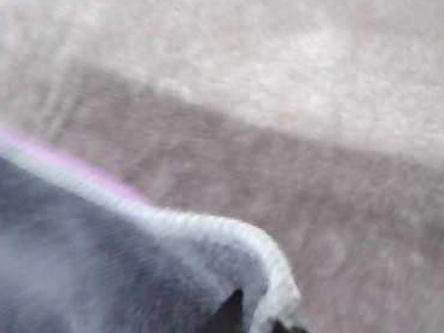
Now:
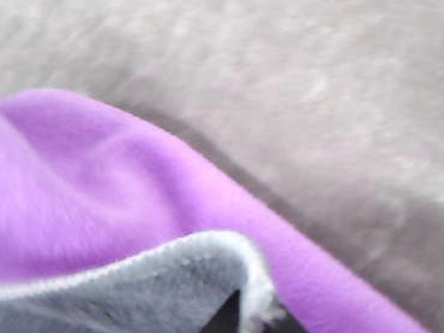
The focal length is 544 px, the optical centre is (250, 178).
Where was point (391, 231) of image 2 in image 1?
out of view
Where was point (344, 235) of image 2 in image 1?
out of view
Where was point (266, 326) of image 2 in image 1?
on the gripper
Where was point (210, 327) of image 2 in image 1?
on the gripper
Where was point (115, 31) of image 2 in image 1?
out of view
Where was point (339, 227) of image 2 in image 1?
out of view
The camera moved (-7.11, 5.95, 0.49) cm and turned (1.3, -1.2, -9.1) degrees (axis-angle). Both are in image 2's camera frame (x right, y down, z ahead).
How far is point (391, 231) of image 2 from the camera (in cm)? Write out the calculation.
Match in image 1: out of view, so can't triangulate
Depth by eye: about 18.5 cm
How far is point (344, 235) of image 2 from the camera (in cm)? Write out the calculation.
Match in image 1: out of view, so can't triangulate
Depth by eye: about 19.1 cm
